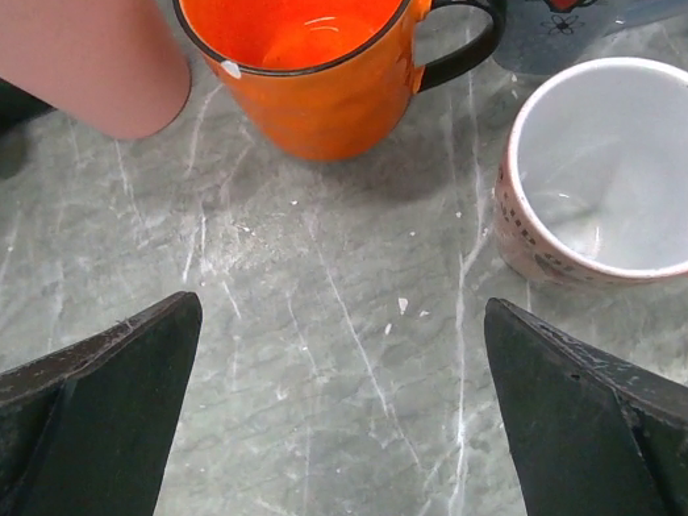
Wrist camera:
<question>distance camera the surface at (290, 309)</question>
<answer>Approximately 24.0 cm</answer>
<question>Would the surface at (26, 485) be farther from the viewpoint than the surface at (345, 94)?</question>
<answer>No</answer>
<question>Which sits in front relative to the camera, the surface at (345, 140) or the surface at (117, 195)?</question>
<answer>The surface at (345, 140)</answer>
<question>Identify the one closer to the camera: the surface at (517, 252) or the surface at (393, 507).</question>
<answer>The surface at (517, 252)</answer>
